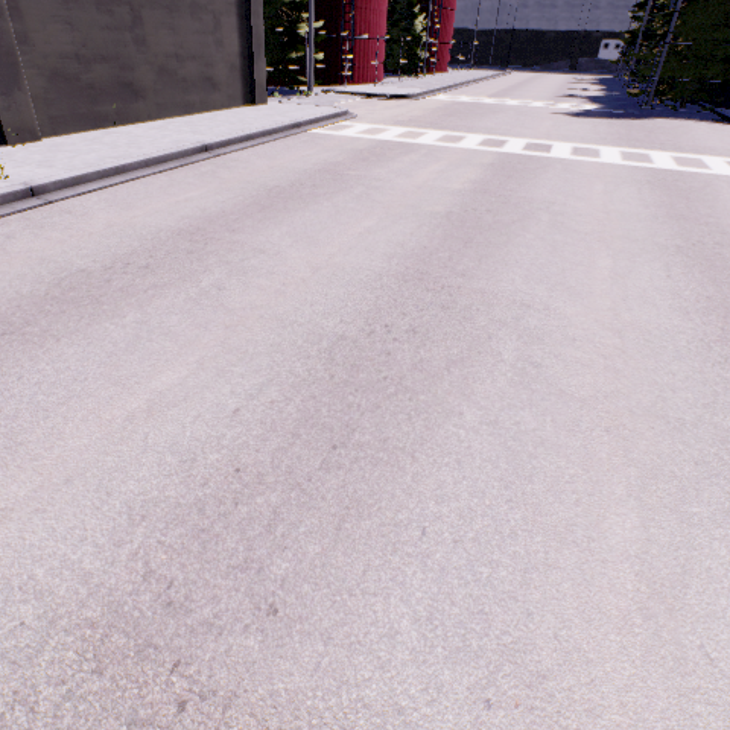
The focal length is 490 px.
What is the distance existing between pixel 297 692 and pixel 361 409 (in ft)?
6.92

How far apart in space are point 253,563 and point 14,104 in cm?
1343

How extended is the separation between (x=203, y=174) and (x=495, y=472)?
9.83 m

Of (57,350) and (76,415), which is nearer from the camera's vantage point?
(76,415)

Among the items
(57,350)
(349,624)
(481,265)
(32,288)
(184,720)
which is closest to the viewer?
(184,720)

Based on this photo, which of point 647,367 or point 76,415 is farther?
point 647,367

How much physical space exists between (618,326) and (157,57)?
16.2m

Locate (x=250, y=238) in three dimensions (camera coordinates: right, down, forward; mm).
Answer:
(-1814, -2024, 7437)

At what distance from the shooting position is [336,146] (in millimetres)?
14000

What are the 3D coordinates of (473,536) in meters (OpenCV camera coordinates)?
(0.69, 1.07, 3.26)

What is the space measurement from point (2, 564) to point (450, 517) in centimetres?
273

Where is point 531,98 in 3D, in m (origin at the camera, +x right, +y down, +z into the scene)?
(10.68, -17.22, 30.10)

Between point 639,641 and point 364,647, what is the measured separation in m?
1.47

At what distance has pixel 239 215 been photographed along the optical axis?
27.4 feet

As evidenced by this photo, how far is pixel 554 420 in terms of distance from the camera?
423cm

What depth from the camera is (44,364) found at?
4.49 meters

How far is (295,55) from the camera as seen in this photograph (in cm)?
2429

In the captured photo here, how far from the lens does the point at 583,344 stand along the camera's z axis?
17.3ft

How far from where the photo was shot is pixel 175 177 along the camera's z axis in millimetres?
10330

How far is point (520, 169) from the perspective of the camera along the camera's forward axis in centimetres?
1232

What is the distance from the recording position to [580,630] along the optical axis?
2.83 meters

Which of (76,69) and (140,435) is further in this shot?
(76,69)

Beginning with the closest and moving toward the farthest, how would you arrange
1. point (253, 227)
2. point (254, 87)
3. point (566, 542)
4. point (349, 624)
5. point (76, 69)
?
1. point (349, 624)
2. point (566, 542)
3. point (253, 227)
4. point (76, 69)
5. point (254, 87)
